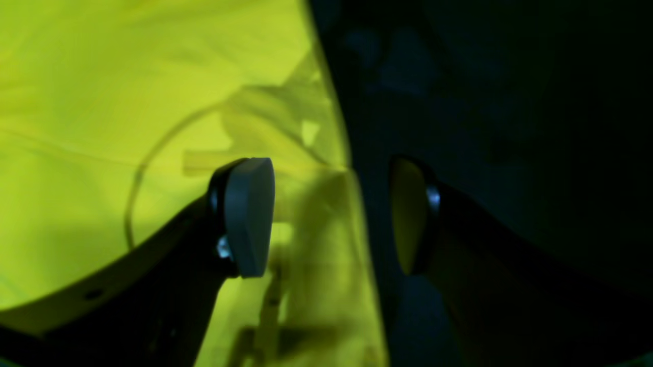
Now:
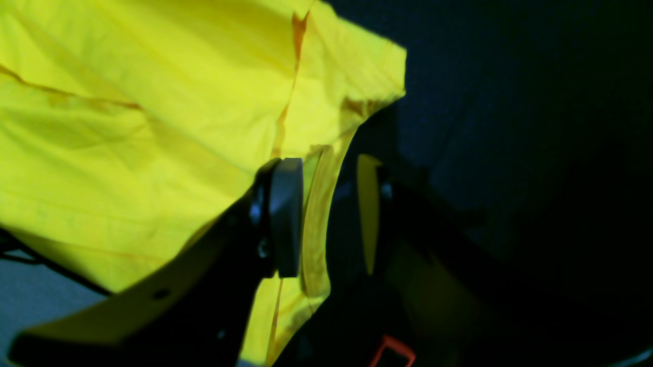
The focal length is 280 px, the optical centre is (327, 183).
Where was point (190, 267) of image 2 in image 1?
on the gripper
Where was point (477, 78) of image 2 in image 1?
out of view
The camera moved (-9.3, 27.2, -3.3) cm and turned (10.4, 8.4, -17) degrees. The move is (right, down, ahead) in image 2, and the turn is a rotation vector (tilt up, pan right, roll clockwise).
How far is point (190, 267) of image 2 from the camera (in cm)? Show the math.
Same point in image 1: it moves with the camera, so can't triangulate
Estimated depth ≈ 6.2 cm
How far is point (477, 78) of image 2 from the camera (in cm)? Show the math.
Same point in image 1: out of view, so can't triangulate
Estimated depth ≈ 19.7 cm
